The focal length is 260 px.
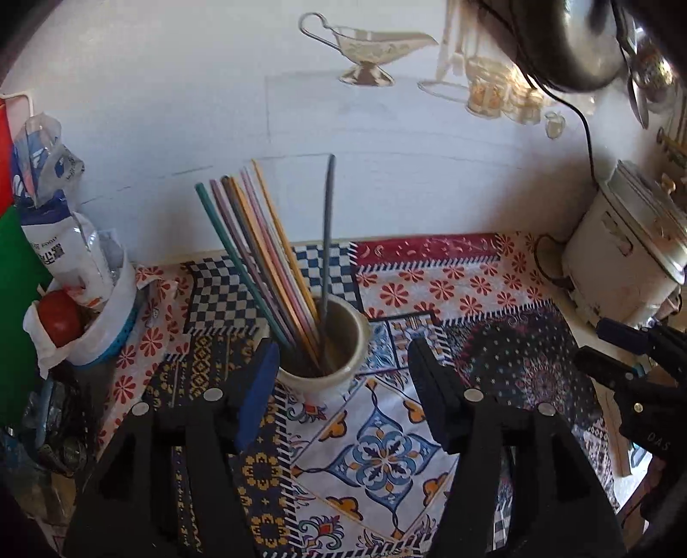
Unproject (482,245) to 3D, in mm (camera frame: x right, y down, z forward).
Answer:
(227, -51, 389)

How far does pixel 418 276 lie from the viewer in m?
0.385

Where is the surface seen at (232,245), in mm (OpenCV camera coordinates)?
(-88, -25, 194)

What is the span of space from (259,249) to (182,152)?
15.9 centimetres

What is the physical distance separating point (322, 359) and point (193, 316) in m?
0.202

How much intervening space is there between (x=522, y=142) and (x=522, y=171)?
0.168 feet

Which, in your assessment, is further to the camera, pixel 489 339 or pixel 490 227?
pixel 490 227

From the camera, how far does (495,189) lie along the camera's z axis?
1.076 feet

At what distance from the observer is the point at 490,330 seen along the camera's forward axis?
32.6 cm

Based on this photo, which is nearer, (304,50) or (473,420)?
(473,420)

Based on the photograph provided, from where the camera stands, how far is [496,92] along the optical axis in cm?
21.4

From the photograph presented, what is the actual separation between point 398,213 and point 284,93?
0.211m

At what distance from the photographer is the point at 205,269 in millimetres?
350

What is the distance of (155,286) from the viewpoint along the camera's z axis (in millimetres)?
294

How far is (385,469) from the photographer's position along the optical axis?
0.705 feet

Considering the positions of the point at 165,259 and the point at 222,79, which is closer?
the point at 222,79

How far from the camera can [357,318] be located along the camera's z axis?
228 mm

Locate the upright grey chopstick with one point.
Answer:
(328, 232)
